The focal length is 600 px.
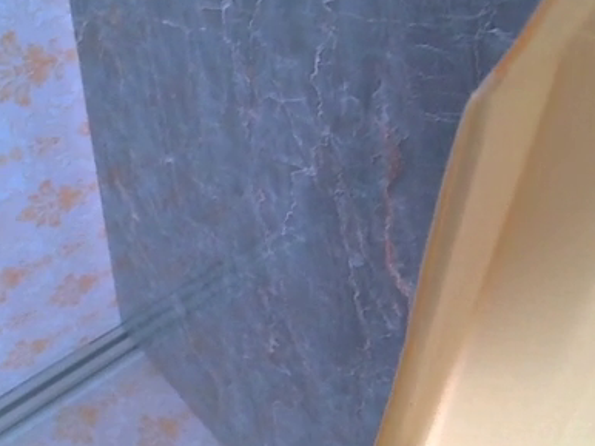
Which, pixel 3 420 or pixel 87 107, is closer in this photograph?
pixel 87 107

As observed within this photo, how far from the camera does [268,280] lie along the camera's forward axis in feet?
1.223

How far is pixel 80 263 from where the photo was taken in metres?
0.620

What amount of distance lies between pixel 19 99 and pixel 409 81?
0.322m

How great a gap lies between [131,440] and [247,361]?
12.99 inches

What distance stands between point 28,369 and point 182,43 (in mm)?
512

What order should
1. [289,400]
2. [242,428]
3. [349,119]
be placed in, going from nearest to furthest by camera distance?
[349,119] → [289,400] → [242,428]

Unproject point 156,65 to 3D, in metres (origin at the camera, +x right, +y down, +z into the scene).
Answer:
(-0.077, -0.087, 0.350)

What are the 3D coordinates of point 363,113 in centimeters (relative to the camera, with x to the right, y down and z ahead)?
(2.6, -4.3, 23.9)

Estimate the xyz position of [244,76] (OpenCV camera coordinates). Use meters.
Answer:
(-0.024, -0.068, 0.290)

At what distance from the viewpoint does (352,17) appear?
8.65 inches

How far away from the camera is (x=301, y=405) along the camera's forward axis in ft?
1.412

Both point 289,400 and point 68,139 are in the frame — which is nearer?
point 289,400

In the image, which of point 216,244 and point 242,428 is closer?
point 216,244

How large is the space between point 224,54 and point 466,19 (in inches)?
5.55

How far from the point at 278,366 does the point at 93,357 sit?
15.66 inches

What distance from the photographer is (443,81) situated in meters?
0.201

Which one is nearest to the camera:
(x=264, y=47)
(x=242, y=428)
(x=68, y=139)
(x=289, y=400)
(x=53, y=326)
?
(x=264, y=47)

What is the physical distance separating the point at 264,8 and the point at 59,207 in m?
0.351

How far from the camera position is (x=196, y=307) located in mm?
499

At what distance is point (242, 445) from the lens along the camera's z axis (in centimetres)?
59.7

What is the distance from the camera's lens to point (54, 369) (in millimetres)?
726

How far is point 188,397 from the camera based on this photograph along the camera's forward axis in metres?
0.660
